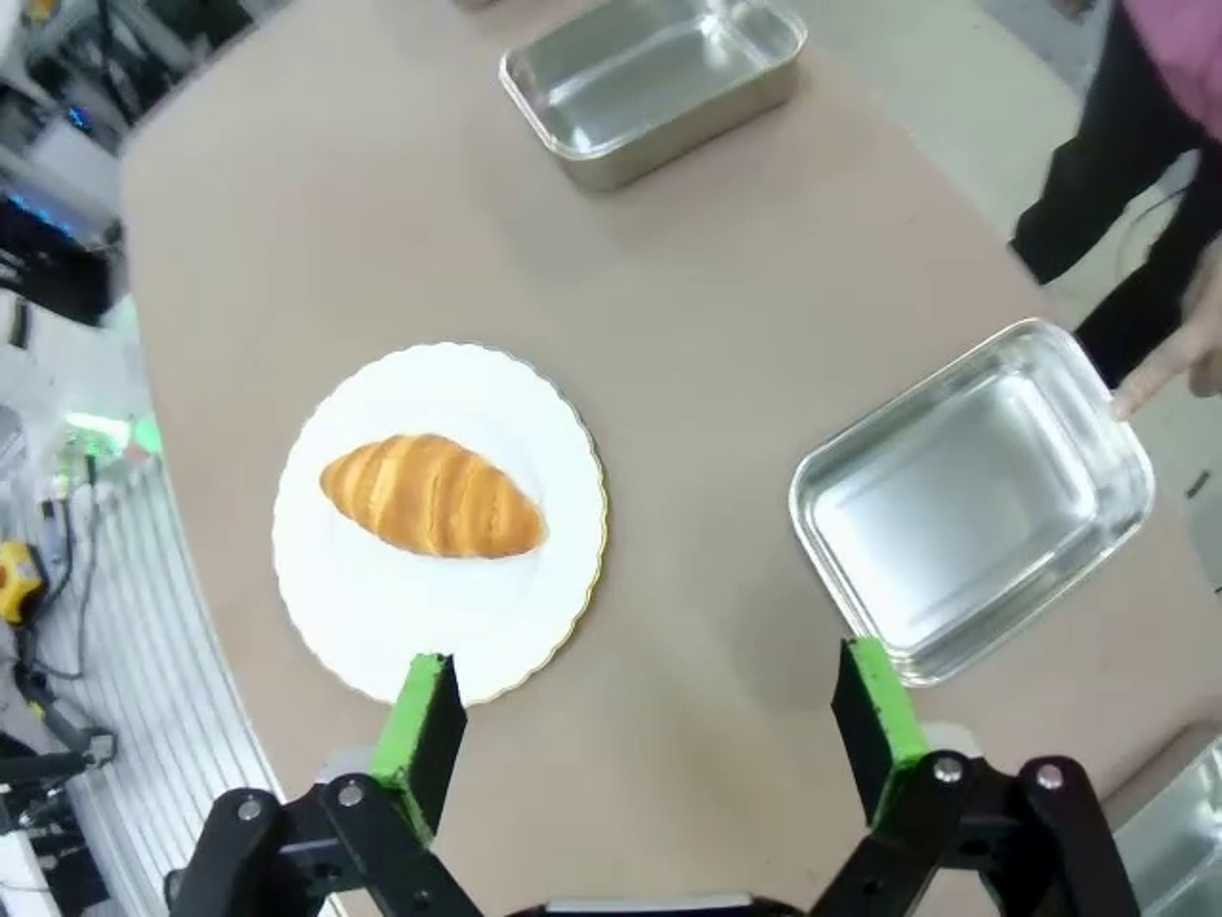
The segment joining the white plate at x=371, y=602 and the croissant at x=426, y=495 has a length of 9.0 cm.
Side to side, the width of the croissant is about 7.0 cm.
